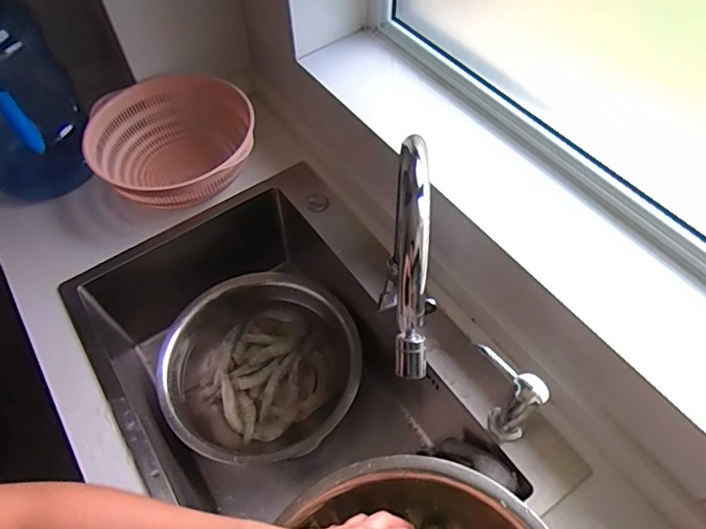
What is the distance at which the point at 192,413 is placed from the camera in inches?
34.20

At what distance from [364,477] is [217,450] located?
0.31m

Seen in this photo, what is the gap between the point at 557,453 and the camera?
0.65m

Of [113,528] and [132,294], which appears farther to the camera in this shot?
[132,294]

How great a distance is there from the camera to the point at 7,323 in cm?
124.8

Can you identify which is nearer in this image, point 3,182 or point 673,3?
point 673,3

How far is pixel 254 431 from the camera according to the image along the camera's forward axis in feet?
2.74

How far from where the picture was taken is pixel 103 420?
0.67 m

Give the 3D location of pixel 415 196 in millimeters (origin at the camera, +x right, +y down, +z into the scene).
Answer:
(52, -57, 439)

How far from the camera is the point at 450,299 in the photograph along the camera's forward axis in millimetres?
764

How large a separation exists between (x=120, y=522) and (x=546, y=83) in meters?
0.85

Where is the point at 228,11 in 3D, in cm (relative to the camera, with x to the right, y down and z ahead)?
(-28.0, -57.0, 117.1)

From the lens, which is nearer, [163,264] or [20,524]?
[20,524]

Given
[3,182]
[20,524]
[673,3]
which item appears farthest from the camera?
[3,182]

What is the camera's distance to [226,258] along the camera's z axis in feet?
3.09

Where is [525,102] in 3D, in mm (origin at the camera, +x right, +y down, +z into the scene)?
(297, -280, 915)

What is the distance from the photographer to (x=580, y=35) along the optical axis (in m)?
0.82

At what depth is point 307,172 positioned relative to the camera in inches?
35.97

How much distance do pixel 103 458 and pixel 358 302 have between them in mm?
465

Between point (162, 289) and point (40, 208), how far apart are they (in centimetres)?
27.6

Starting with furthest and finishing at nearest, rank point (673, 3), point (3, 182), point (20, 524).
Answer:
point (3, 182) → point (673, 3) → point (20, 524)

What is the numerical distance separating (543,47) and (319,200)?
1.421ft

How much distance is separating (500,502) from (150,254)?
2.034ft
